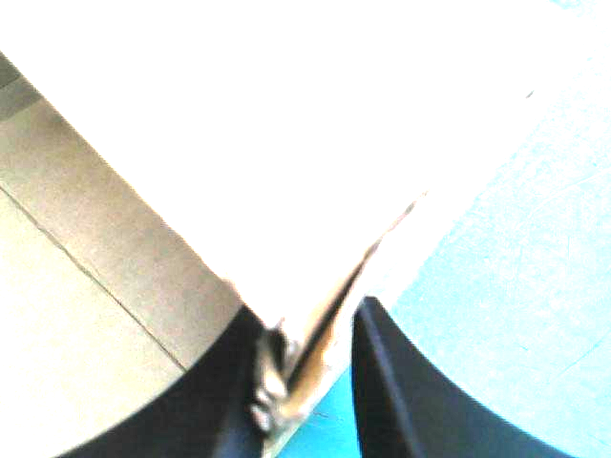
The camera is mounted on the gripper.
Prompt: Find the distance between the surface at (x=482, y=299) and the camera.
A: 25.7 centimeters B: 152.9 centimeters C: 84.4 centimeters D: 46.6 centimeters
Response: A

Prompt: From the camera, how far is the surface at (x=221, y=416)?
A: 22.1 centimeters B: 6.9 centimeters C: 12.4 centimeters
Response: B

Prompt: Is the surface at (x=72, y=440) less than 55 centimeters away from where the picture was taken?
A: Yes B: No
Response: A

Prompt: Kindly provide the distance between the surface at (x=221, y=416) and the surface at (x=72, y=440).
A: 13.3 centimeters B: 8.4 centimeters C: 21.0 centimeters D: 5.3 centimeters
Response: C

